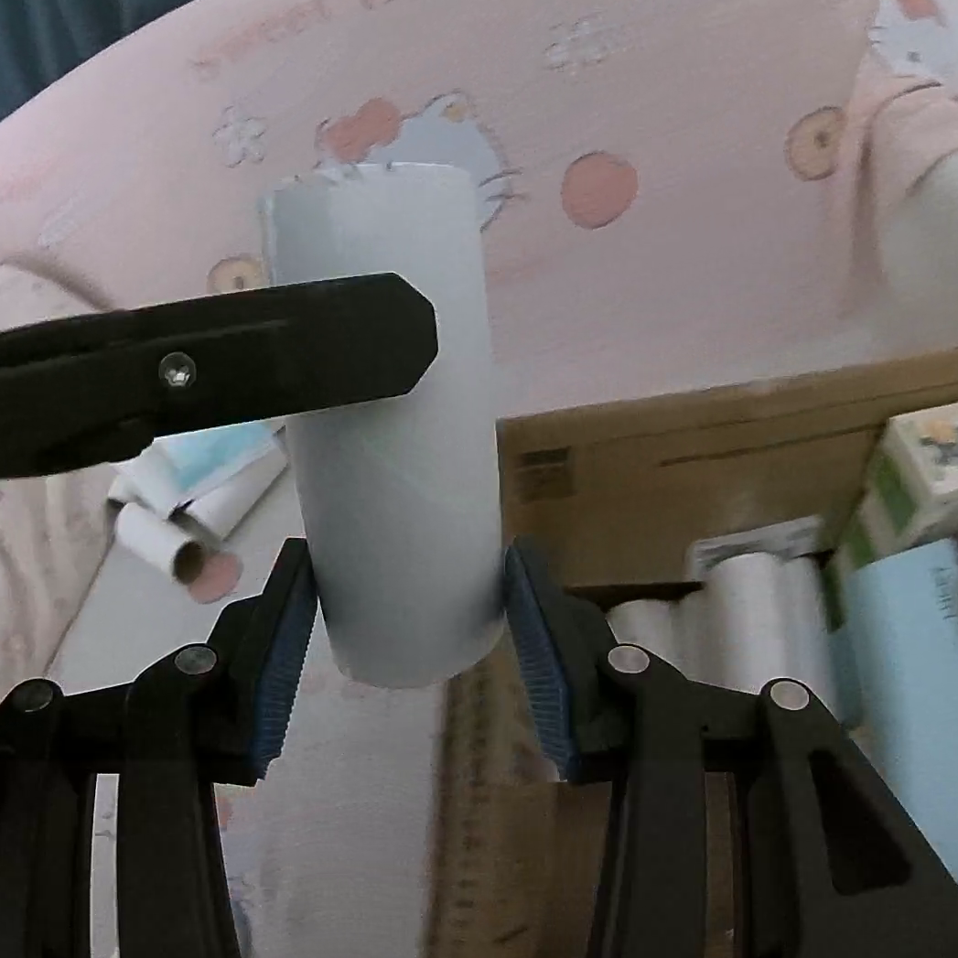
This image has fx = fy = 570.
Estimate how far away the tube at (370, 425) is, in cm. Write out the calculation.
True size ≈ 3.8 cm
Edges: (286, 432), (495, 416)
Apparent size = sqrt((495 - 286)^2 + (432 - 416)^2) = 210 px
Depth = focal length * true size / apparent size = 570 * 3.8 / 210 = 10.3 cm
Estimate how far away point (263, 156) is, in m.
0.480
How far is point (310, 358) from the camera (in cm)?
7.6
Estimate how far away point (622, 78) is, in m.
0.398
